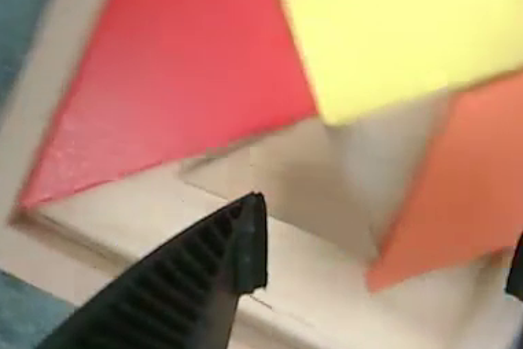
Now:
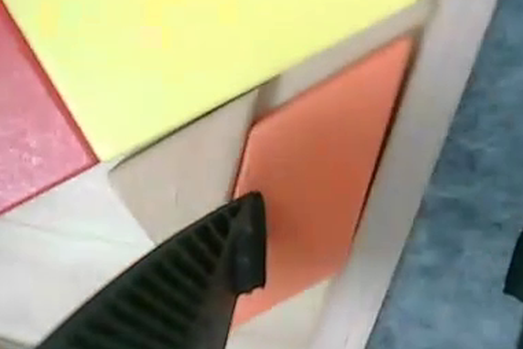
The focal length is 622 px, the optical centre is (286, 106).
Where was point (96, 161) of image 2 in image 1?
[317, 113]
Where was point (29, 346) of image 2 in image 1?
hidden
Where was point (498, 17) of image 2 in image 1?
out of view
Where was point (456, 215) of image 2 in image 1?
out of view
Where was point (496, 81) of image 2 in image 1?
out of view
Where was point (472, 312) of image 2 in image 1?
out of view
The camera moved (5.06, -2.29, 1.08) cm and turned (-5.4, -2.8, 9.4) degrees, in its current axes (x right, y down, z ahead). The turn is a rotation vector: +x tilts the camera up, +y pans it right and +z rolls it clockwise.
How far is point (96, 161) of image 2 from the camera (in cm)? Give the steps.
Match in image 1: (317, 113)
Lens distortion: small
Without the rotation = (317, 113) rotated by (5.4, 2.8, -9.4) degrees = (344, 47)
Disparity in x = 344 - 96 = 248 px
Pixels from centre = 344 - 286 = 58 px
Depth = (focal length × move right - pixels from centre × move ahead) / disparity = (622 × 5.06 - 58 × 1.08) / 248 = (3147.32 - 62.64) / 248 = 3084.68 / 248 = 12.4 cm
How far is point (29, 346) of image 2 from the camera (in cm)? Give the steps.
Match in image 1: hidden, so can't triangulate
Depth by eye ≈ 14.1 cm
